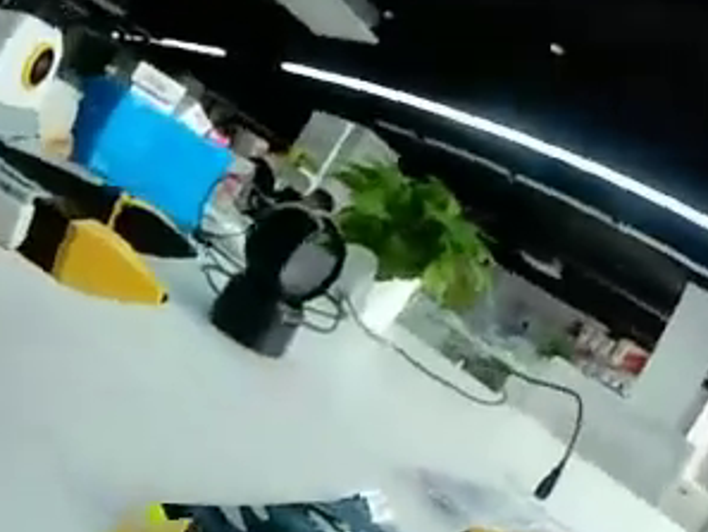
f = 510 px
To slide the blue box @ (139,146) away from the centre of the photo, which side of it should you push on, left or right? right
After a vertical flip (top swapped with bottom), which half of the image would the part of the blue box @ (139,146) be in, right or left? left
